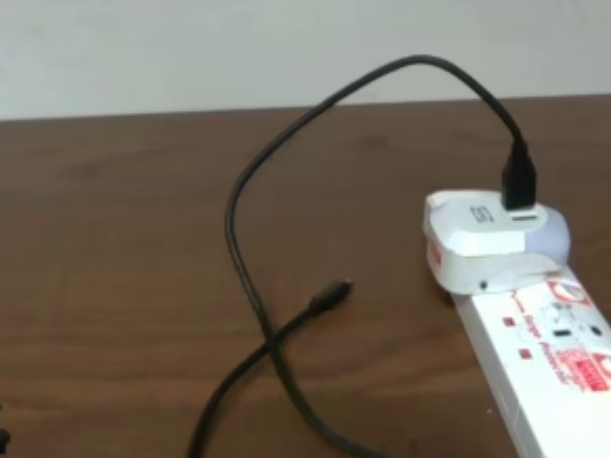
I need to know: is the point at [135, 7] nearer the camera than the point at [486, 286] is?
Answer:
No.
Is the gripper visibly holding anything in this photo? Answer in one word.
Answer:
No
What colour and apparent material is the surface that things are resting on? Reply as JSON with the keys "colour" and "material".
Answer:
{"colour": "brown", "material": "wood"}
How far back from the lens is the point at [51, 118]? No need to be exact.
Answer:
602 mm.
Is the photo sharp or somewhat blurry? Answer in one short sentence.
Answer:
The photo is somewhat blurry, with soft fine detail.
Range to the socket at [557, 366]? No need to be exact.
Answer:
307 mm.
